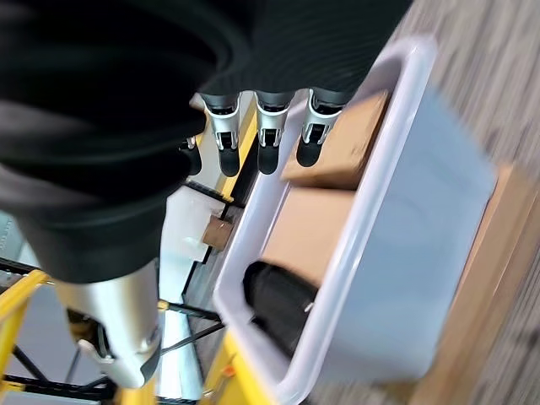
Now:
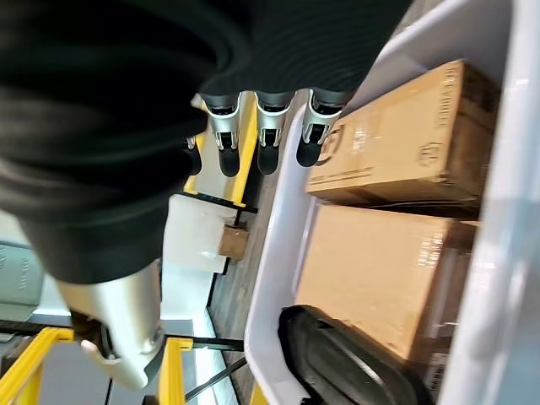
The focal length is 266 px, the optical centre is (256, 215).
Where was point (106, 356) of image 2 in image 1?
on the gripper
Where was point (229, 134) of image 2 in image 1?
on the gripper
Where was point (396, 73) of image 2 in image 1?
hidden
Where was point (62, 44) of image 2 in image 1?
on the gripper
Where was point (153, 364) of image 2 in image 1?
on the gripper
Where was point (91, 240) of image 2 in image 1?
on the gripper
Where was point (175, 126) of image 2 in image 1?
on the gripper
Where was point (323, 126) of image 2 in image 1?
on the gripper
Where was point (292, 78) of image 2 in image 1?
on the gripper
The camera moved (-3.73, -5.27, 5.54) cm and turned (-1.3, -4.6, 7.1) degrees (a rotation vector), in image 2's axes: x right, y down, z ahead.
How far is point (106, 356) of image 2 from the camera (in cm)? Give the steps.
Same point in image 1: it moves with the camera, so can't triangulate
Estimated depth ~ 7.4 cm
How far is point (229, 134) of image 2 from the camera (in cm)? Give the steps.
Same point in image 1: it moves with the camera, so can't triangulate
Estimated depth ~ 15.4 cm
